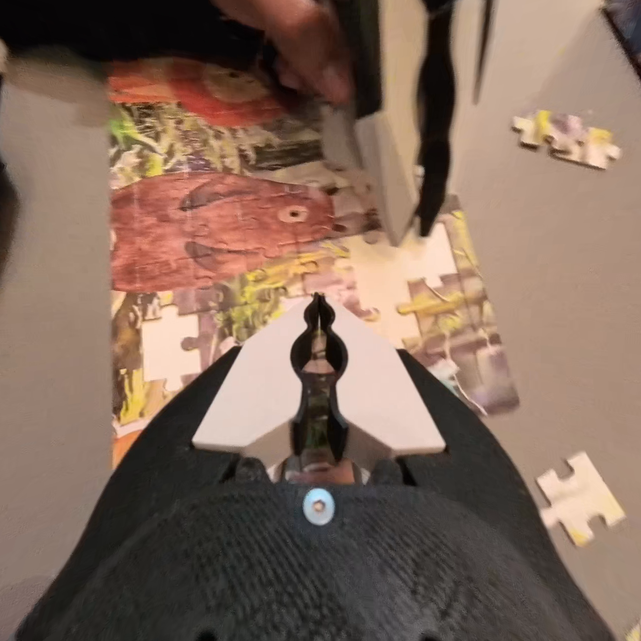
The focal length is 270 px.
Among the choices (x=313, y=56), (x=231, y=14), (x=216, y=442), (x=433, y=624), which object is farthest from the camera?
(x=231, y=14)

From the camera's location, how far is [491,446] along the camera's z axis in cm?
6.4

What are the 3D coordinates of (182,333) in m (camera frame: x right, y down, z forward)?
(-0.079, 0.007, 0.153)

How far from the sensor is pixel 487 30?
12.7 centimetres

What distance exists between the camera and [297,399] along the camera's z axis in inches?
2.97

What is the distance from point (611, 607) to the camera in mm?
129

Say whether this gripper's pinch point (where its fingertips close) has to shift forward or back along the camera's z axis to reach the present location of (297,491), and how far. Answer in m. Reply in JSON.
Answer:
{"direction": "back", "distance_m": 0.101}

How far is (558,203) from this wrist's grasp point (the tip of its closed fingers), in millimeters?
169

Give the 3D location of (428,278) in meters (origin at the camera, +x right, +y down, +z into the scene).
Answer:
(0.066, -0.025, 0.163)

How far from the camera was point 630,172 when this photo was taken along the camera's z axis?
0.594 feet

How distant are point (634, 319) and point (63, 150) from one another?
0.37 metres

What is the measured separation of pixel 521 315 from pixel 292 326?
14.1 cm

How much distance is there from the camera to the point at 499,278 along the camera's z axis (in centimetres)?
16.4

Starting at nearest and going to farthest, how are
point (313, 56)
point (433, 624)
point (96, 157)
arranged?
point (433, 624) < point (313, 56) < point (96, 157)

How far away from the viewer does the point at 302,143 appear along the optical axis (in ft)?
0.59

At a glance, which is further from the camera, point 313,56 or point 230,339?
point 230,339

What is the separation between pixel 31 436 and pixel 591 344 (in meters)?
0.31

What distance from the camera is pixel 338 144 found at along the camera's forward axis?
0.15 metres

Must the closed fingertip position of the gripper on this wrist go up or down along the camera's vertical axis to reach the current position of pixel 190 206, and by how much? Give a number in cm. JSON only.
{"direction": "up", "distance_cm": 5.7}

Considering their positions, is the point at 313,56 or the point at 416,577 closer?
the point at 416,577

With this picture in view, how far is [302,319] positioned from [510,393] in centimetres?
12.7

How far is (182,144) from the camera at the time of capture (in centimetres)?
17.9

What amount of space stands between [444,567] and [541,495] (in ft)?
0.47

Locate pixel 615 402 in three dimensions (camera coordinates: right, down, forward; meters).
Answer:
(0.164, 0.046, 0.150)

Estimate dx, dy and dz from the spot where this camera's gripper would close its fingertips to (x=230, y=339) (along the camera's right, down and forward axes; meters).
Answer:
(-0.051, 0.025, 0.000)

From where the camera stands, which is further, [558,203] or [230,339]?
[558,203]

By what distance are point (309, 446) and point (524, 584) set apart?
0.11 meters
